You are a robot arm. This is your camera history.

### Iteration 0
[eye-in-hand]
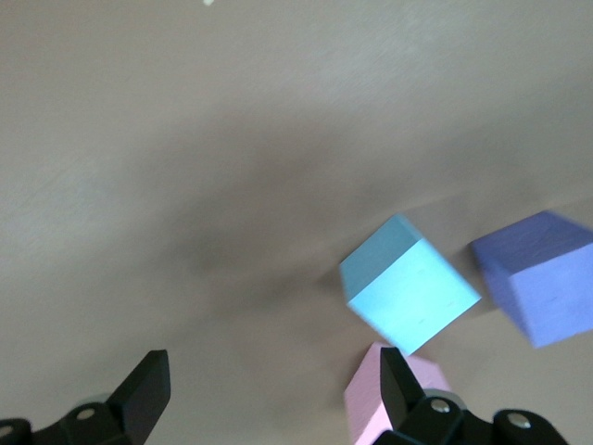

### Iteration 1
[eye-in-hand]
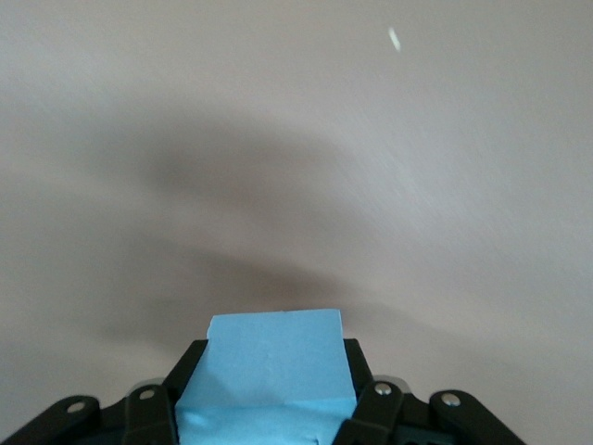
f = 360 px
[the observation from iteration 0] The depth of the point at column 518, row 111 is 244 mm.
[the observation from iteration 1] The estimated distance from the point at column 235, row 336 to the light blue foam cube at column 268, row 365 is 24 mm.
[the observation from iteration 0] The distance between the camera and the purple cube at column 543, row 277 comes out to 218 mm.
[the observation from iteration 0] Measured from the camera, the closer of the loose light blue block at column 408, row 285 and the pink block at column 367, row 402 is the loose light blue block.
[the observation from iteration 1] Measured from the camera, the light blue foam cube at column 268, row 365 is 128 mm away.
